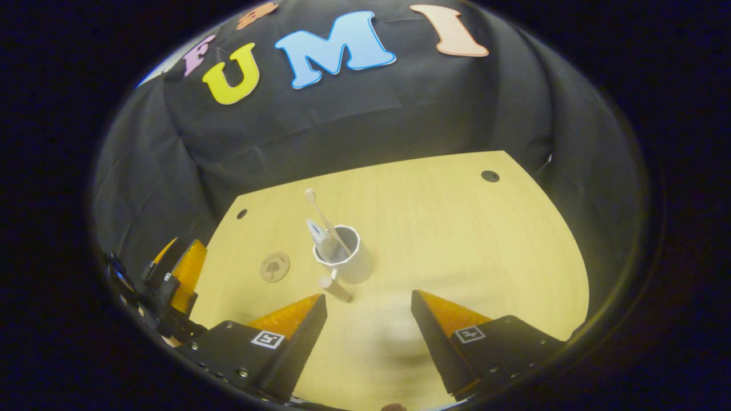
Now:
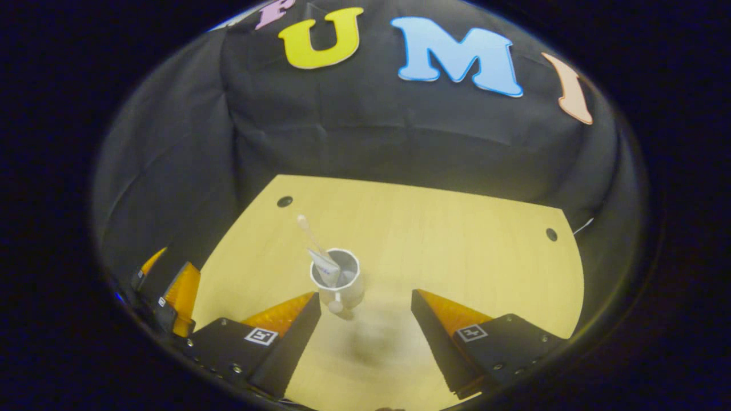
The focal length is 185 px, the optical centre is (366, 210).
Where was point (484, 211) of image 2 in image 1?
[412, 174]
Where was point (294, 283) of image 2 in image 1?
[248, 274]
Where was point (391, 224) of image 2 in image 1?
[319, 208]
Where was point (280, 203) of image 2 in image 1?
[238, 216]
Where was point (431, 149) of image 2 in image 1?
[343, 135]
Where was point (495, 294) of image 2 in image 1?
[435, 248]
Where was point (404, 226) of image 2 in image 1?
[330, 207]
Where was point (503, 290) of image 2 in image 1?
[447, 242]
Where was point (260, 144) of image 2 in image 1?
[219, 176]
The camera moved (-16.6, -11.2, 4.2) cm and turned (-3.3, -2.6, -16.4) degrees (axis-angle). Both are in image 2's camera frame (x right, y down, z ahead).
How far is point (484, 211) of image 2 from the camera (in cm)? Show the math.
Match in image 1: (412, 174)
Lens distortion: too large to triangulate
Depth ≈ 48.9 cm
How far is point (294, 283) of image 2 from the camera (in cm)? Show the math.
Match in image 1: (248, 274)
Lens distortion: too large to triangulate
Depth ≈ 36.1 cm
